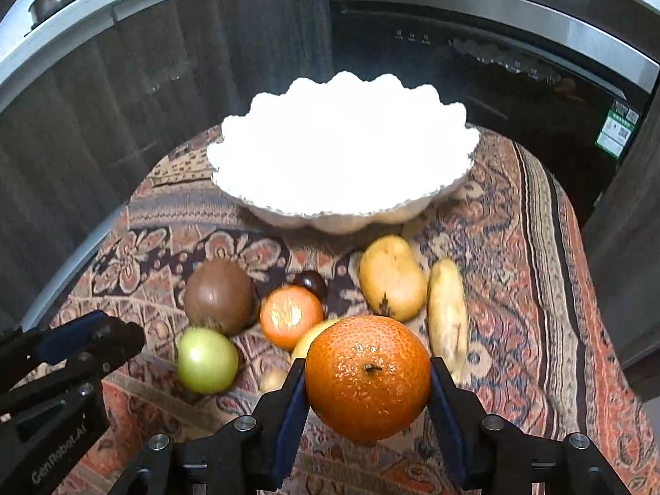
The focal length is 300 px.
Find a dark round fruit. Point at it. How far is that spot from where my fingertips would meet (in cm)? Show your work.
Where the fingertips would meet: at (370, 369), depth ≈ 12.9 cm
Dark round fruit: at (309, 278), depth ≈ 23.1 cm
Ahead = object depth - fingertip depth = 23.1 - 12.9 = 10.2 cm
Right of the fingertips ≈ -4.6 cm
Down from the fingertips ≈ -4.2 cm
Straight-line distance = sqrt(ahead^2 + right^2 + down^2) = sqrt(10.2^2 + (-4.6)^2 + (-4.2)^2) = 12.0 cm
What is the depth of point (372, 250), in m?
0.236
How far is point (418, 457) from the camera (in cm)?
17.6
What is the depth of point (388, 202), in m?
0.218
